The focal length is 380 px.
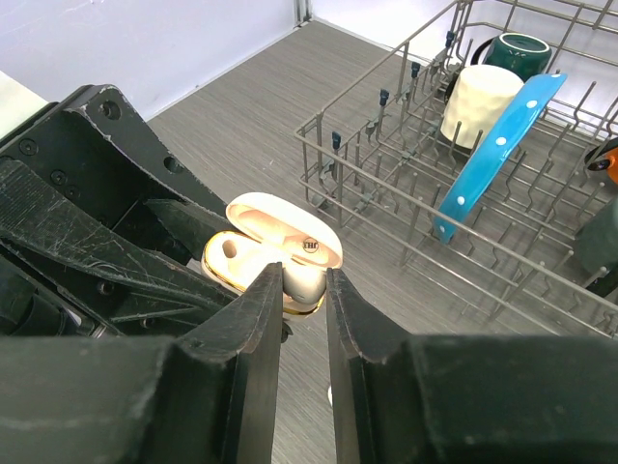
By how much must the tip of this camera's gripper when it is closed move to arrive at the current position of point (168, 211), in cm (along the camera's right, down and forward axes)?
(-6.2, -2.7, 2.4)

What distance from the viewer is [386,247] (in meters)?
0.495

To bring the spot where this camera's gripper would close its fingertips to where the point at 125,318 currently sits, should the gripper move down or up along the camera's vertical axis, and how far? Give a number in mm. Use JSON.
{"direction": "down", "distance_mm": 21}

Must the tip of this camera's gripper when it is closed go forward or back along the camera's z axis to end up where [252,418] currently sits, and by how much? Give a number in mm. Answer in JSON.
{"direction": "back", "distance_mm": 79}

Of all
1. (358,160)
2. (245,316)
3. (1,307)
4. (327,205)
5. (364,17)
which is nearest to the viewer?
(245,316)

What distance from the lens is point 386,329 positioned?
0.276 ft

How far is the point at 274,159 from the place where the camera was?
0.594 meters

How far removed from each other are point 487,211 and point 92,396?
1.823 ft

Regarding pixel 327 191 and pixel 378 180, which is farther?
pixel 327 191

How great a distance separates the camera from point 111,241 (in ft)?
0.472

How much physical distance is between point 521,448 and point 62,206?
0.153 metres

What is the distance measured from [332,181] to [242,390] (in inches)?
19.71

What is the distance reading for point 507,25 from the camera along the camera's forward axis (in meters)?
0.602

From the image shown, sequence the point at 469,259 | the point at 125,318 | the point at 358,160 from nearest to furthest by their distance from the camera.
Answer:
the point at 125,318 < the point at 469,259 < the point at 358,160

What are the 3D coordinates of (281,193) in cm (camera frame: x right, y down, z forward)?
(-4.2, -5.5, 55.4)

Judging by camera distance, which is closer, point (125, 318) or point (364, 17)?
point (125, 318)

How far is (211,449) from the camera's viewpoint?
56mm

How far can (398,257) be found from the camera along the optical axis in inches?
19.14

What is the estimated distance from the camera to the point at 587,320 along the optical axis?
0.428m

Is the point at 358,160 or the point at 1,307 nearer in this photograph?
the point at 1,307

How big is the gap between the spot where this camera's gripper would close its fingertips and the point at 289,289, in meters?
0.010

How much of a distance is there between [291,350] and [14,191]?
0.343m

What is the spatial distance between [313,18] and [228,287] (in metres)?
0.879

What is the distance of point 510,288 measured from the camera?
45.2 cm

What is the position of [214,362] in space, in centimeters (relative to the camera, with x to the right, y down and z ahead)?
(-1.1, 1.6, 4.5)

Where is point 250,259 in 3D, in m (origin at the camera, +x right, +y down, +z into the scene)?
(-0.025, 0.012, 0.157)
